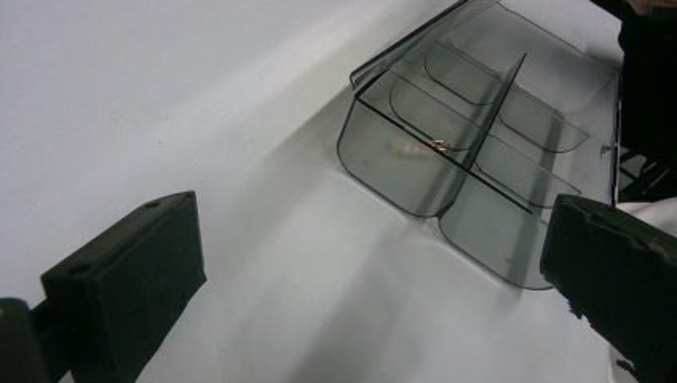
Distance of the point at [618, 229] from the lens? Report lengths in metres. 0.070
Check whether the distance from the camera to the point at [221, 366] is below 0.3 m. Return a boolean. true
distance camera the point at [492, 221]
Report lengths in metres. 0.154
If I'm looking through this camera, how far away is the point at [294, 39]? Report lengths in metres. 0.235
